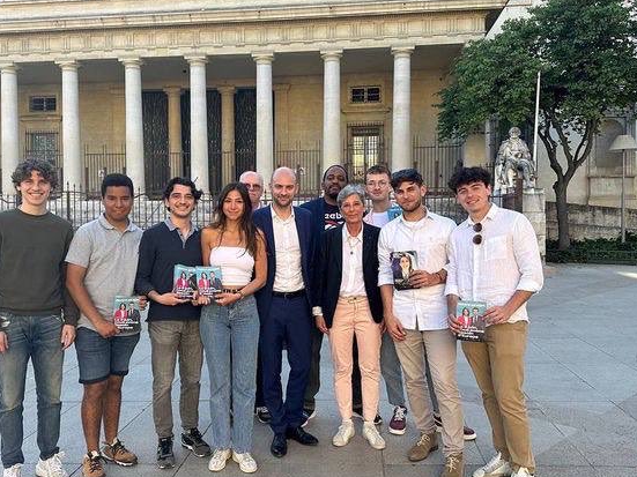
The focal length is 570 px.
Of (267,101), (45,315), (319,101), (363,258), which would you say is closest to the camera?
(45,315)

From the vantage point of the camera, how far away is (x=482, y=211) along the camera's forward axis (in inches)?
146

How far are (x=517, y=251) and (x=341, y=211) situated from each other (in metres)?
1.35

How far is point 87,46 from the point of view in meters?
23.2

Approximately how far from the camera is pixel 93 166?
28.7 meters

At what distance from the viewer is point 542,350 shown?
24.3ft

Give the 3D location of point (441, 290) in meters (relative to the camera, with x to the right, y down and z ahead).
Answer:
(0.84, 0.36, 3.98)

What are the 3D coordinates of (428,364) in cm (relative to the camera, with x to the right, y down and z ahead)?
(81, 93, 425)

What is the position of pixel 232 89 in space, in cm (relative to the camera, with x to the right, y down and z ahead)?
(-431, -751, 2812)

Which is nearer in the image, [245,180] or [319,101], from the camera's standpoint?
[245,180]

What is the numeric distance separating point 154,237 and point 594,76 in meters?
17.2

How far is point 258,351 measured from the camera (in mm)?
4364

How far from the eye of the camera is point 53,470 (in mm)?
3643

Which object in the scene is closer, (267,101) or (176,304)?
(176,304)

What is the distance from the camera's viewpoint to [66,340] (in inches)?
140

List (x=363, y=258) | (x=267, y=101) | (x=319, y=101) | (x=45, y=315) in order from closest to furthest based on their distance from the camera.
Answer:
(x=45, y=315), (x=363, y=258), (x=267, y=101), (x=319, y=101)

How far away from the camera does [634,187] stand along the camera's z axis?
2719cm

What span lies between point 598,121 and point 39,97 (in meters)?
26.0

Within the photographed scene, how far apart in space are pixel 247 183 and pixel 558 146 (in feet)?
79.6

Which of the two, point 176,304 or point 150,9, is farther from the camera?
point 150,9

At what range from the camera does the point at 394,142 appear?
2270cm

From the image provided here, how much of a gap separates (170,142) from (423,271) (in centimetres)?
2612

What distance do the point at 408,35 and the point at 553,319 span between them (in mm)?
15970
